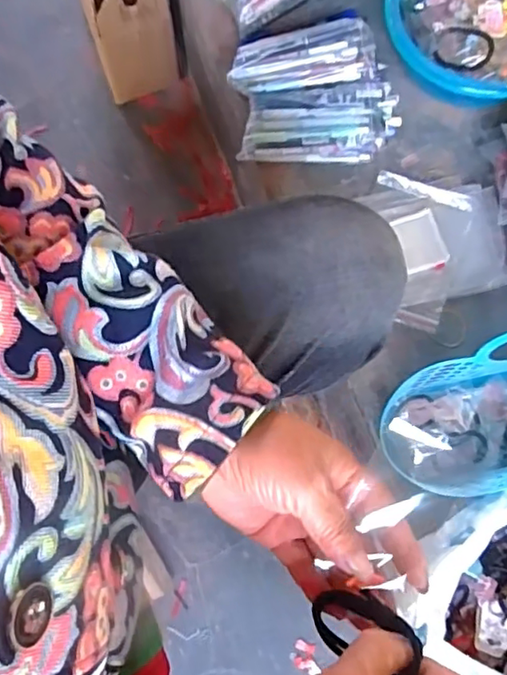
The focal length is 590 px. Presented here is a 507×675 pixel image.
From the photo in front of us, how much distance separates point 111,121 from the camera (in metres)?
0.996

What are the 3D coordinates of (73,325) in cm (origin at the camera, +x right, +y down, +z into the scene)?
(-8.9, -0.4, 29.3)

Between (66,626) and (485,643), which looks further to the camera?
(485,643)

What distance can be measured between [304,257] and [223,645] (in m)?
0.579

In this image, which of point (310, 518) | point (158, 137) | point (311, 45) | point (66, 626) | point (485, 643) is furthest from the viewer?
point (158, 137)

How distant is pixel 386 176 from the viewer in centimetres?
71.9

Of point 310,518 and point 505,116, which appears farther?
point 505,116

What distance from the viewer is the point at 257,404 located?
0.972 ft

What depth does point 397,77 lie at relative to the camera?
2.477ft

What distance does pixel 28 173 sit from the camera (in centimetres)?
31.6

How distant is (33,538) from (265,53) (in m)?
0.646

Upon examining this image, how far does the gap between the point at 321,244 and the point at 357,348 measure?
92 mm

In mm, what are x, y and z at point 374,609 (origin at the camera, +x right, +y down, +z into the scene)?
(63, 142, 292)

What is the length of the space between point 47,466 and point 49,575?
4.4cm

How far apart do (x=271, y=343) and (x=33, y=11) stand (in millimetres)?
916

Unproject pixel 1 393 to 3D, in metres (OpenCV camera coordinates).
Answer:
(-0.092, 0.022, 0.214)

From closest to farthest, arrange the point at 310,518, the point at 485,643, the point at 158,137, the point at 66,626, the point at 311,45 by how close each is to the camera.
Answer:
the point at 66,626
the point at 310,518
the point at 485,643
the point at 311,45
the point at 158,137

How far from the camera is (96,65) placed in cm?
101.2

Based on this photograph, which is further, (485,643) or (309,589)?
(485,643)

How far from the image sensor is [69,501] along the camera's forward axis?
0.232m

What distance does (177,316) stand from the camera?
0.306 meters

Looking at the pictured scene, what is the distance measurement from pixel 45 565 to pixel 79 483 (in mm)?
35

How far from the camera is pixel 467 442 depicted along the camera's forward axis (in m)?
0.614
